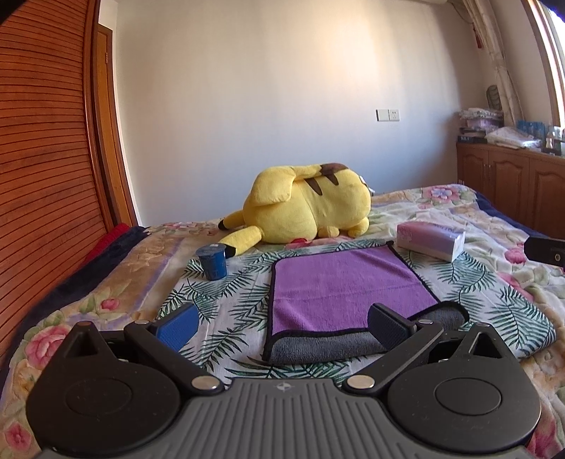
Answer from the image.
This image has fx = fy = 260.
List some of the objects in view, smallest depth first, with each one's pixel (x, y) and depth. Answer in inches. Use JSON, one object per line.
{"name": "purple towel", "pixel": [319, 305], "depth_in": 16.1}
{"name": "purple tissue pack", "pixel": [446, 243], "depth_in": 18.5}
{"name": "blue cup", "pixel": [212, 257], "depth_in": 20.4}
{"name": "yellow plush toy", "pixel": [283, 204], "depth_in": 27.2}
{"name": "white wall socket", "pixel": [394, 114], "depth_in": 58.9}
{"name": "white wall socket", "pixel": [382, 115], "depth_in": 59.2}

